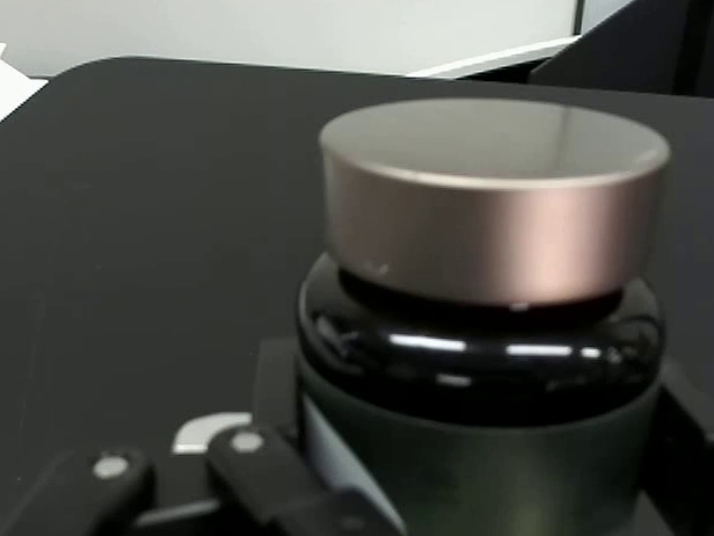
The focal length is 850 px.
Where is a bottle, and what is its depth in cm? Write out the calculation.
Location: (476, 314)
Edge pixels: (296, 328), (664, 337)
Span in the image = sqrt((664 - 296)^2 + (337 - 328)^2) = 368 px
Real span ≈ 5.8 cm
Distance from the camera = focal length * real span / span in the image = 850 * 5.8 / 368 = 13.4 cm
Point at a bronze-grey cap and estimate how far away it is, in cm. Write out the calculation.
Location: (493, 193)
Edge pixels: (326, 201), (656, 201)
Span in the image = 656 - 326 = 330 px
Real span ≈ 4.9 cm
Distance from the camera = focal length * real span / span in the image = 850 * 4.9 / 330 = 12.6 cm
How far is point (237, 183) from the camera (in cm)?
52.1
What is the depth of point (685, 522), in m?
0.137
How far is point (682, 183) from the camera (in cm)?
48.7
